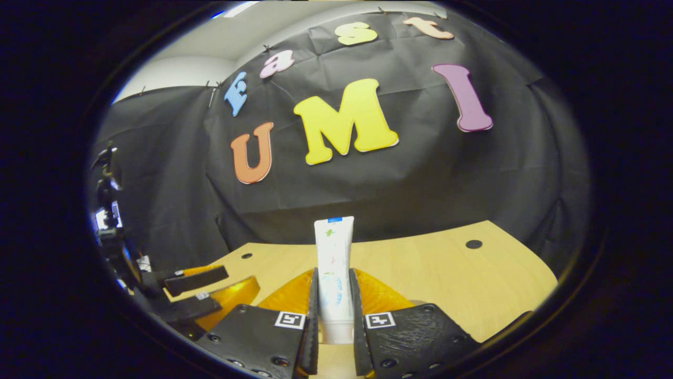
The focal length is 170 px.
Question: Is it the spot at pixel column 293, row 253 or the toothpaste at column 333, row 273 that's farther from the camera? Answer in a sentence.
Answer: Depth comparison of the spot at pixel column 293, row 253 and the toothpaste at column 333, row 273: the farther is the spot at pixel column 293, row 253.

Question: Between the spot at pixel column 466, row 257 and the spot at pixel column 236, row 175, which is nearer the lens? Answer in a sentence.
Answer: The nearer to the camera, of the spot at pixel column 236, row 175 and the spot at pixel column 466, row 257, is the spot at pixel column 466, row 257.

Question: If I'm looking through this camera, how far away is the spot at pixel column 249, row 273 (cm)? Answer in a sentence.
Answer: Seen from the camera, the spot at pixel column 249, row 273 lies at a depth of 45.9 centimeters.

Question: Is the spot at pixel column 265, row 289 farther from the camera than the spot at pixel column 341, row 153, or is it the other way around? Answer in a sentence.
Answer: Looking at the spot at pixel column 265, row 289 and the spot at pixel column 341, row 153, the one further back is the spot at pixel column 341, row 153.

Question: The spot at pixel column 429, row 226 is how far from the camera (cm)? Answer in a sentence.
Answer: The distance between the lens and the spot at pixel column 429, row 226 is 52.5 centimeters.

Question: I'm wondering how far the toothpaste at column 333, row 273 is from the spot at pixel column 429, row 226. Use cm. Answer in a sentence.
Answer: Measured in 3D, the distance from the spot at pixel column 429, row 226 to the toothpaste at column 333, row 273 is 52.4 centimeters.

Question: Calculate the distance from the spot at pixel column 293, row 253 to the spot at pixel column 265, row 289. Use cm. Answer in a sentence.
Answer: Measured in 3D, the distance from the spot at pixel column 293, row 253 to the spot at pixel column 265, row 289 is 23.7 centimeters.

